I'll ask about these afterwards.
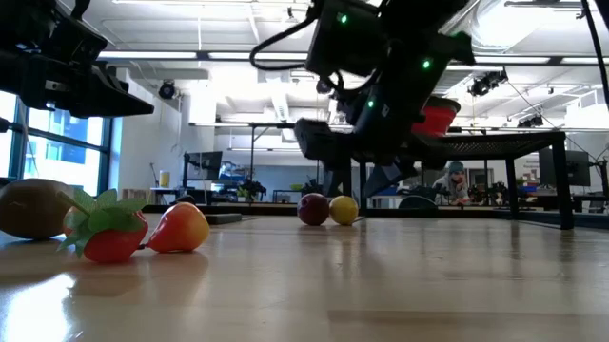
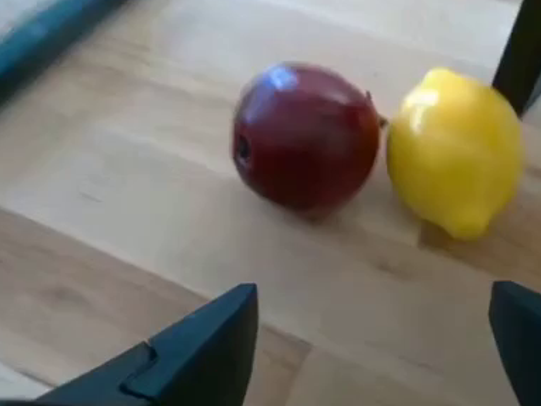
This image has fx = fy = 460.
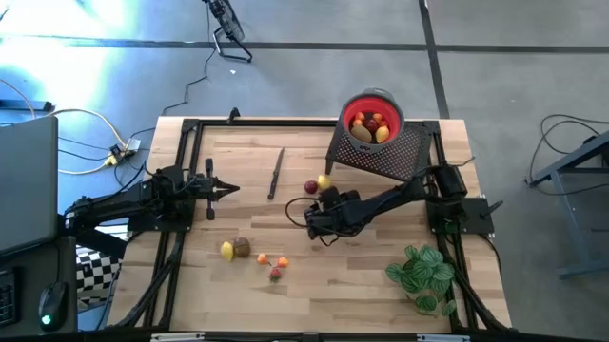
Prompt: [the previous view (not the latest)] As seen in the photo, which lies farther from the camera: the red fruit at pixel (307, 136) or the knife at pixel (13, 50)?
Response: knife

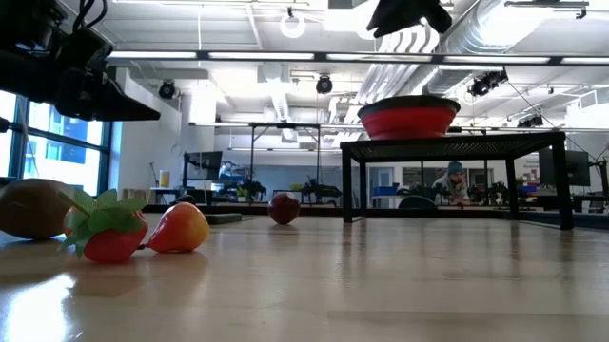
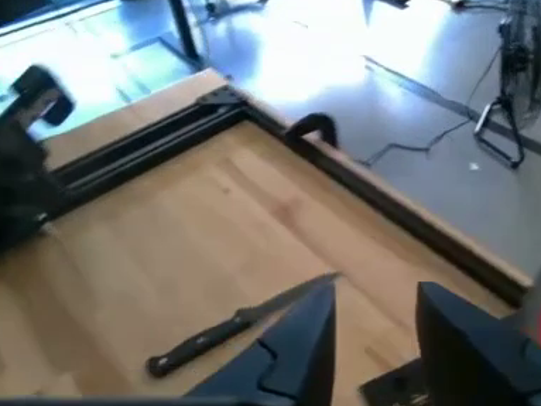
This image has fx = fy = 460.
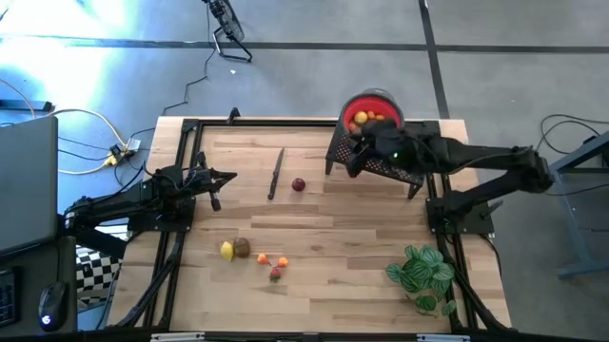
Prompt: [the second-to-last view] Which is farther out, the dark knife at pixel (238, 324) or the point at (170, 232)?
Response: point at (170, 232)

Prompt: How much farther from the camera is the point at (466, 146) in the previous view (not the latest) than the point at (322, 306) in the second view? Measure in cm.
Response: 180.8

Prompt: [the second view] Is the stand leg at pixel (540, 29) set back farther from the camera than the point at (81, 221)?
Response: no

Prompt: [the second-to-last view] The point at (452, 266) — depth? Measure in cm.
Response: 47.6

